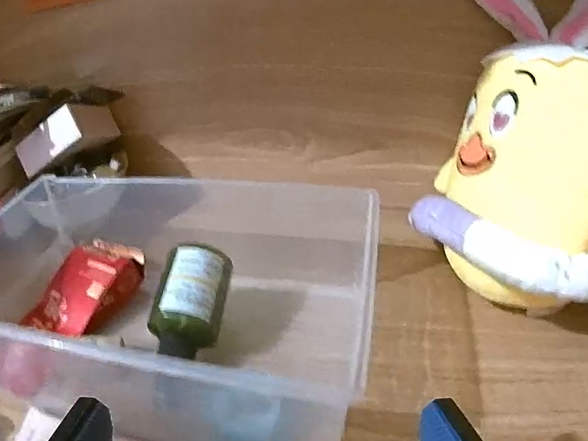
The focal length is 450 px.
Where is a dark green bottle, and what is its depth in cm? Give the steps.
Location: (196, 276)
Endpoints: (156, 294), (223, 308)
Apparent size = √((223 − 156)² + (308 − 294)²) = 68 px
Actual size ≈ 3.8 cm
Distance from the camera = focal length × actual size / apparent size = 450 × 3.8 / 68 = 25.1 cm
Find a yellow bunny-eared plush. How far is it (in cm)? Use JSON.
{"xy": [543, 161], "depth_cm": 20.1}
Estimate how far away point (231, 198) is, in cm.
29.3
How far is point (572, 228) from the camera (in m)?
0.20
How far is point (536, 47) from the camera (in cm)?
20.9
